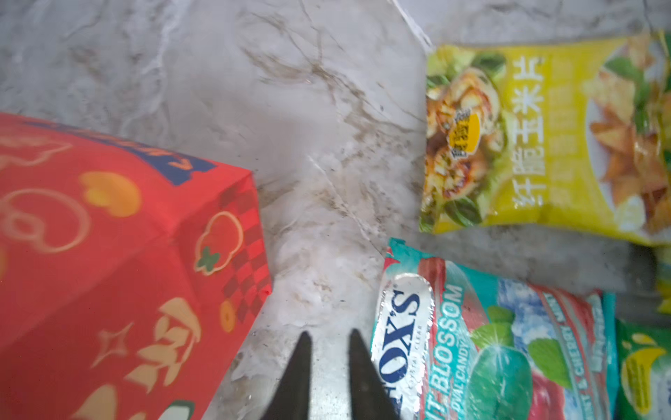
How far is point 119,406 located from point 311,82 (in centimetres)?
23.1

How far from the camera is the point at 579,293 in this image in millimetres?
163

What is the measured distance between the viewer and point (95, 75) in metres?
0.265

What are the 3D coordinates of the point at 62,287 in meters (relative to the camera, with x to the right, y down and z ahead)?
(-0.077, 0.021, 0.067)

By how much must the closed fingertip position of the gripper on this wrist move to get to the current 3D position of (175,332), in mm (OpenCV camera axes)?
(-70, 2, 13)

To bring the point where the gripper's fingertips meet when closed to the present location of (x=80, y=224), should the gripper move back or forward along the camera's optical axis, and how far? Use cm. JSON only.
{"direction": "back", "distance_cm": 1.8}

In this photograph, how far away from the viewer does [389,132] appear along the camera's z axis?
201 millimetres

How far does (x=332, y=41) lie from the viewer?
0.222m

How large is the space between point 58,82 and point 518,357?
0.498 meters

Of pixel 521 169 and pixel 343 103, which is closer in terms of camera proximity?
pixel 521 169

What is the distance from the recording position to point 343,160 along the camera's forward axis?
0.669 feet

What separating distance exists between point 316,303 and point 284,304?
0.090ft

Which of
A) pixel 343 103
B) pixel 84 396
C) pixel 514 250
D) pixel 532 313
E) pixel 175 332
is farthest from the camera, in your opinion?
pixel 343 103

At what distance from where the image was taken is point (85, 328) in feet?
0.238

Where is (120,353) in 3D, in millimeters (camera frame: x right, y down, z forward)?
(-75, 49, 84)

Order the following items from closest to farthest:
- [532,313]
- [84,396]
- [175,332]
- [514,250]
[84,396], [175,332], [532,313], [514,250]

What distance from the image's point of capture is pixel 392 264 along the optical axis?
16.4cm

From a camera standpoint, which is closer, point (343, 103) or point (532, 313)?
point (532, 313)

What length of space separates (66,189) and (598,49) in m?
0.276

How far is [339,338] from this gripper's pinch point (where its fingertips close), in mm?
101

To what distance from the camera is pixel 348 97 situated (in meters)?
0.211

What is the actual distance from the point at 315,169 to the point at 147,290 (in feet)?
0.471

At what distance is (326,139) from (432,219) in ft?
0.355

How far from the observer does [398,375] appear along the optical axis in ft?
0.498

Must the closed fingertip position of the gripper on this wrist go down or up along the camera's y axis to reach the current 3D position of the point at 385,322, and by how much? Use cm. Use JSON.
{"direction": "down", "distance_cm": 2.1}

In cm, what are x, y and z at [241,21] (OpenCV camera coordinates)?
(-9.2, -18.1, 24.2)

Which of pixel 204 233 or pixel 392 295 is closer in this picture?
pixel 204 233
